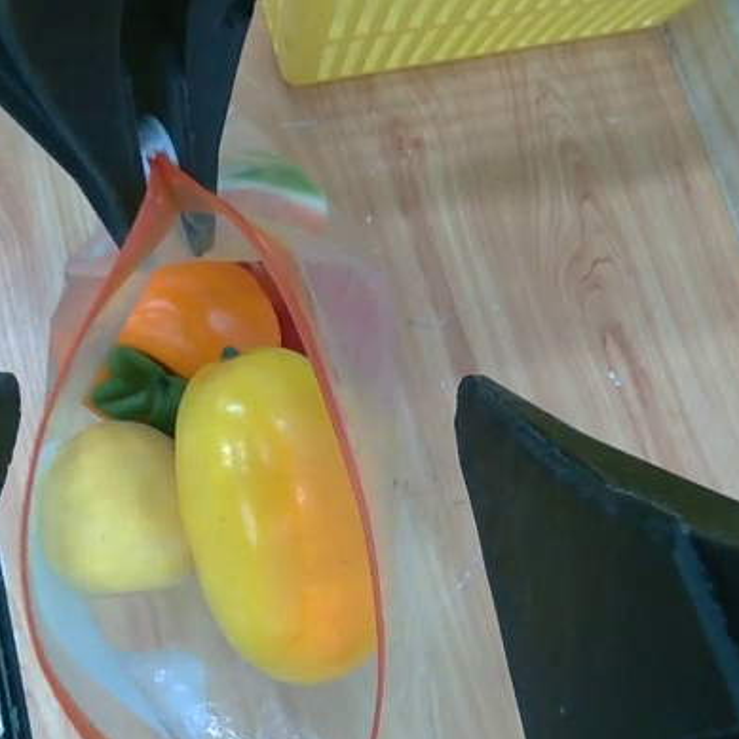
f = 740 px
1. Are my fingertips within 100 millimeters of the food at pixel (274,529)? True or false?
true
